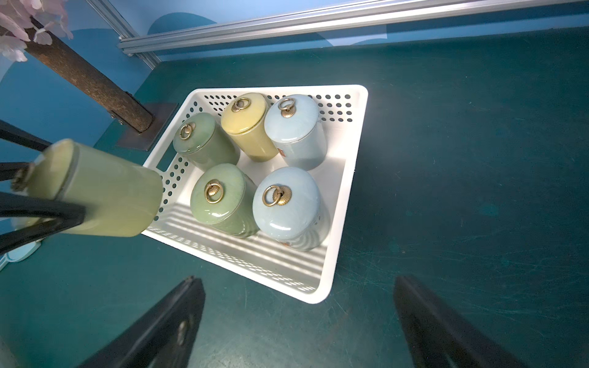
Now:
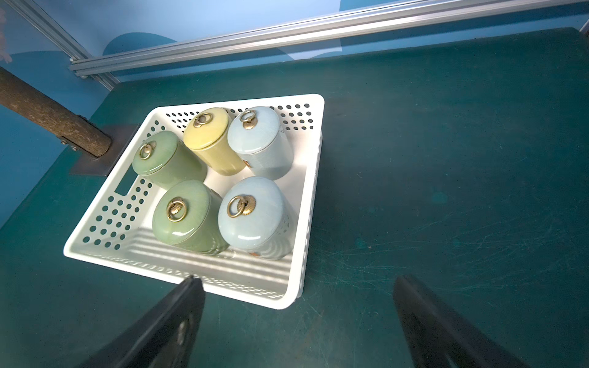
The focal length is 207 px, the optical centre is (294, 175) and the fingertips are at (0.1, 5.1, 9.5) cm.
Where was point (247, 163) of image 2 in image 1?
[281, 151]
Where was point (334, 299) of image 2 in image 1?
[362, 299]
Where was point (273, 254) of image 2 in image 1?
[301, 245]
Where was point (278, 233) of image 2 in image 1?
[310, 226]
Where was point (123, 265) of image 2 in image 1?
[161, 237]
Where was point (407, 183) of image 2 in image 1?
[452, 189]
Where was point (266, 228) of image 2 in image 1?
[301, 220]
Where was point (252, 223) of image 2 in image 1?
[286, 213]
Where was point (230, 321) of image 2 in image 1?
[256, 303]
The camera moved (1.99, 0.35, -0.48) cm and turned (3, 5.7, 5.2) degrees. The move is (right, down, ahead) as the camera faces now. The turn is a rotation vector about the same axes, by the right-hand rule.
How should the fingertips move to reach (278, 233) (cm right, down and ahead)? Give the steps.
Same point in image 1: (310, 226)
Lens distortion: small
Without the rotation = (310, 226) rotated by (-3, -5.7, -5.2) degrees = (295, 237)
Disparity in x = 295 - 278 = 17 px
Pixels from centre = 295 - 294 = 1 px
Depth = (focal length · move right - pixels from centre · move ahead) / disparity = (207 · 1.99 - 1 · (-0.48)) / 17 = (411.93 - (-0.48)) / 17 = 412.41 / 17 = 24.3 cm
Right of the camera ≈ -1.8 cm
Down from the camera ≈ 6.4 cm
From the fingertips = (right, down, depth) - fingertips = (-1.8, 6.4, 24.3) - (0.1, 5.1, 9.5) = (-1.9, 1.3, 14.8) cm
Would closing now pinch that exact spot? no
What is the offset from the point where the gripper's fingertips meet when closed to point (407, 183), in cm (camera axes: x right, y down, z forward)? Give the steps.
Same point in image 1: (452, 189)
Lens distortion: small
Without the rotation = (452, 189) rotated by (-3, -5.7, -5.2) degrees = (423, 186)
Disparity in x = 423 - 407 = 16 px
Pixels from centre = 423 - 294 = 129 px
Depth = (focal length · move right - pixels from centre · move ahead) / disparity = (207 · 1.99 - 129 · (-0.48)) / 16 = (411.93 - (-61.92)) / 16 = 473.85 / 16 = 29.6 cm
Right of the camera = (x - centre x) · depth / focal length = (407 - 294) · 29.6 / 207 = 16.2 cm
Down from the camera = (y - centre y) · depth / focal length = (183 - 175) · 29.6 / 207 = 1.1 cm
From the fingertips = (right, down, depth) - fingertips = (16.2, 1.1, 29.6) - (0.1, 5.1, 9.5) = (16.1, -4.0, 20.1) cm
Would closing now pinch that exact spot? no
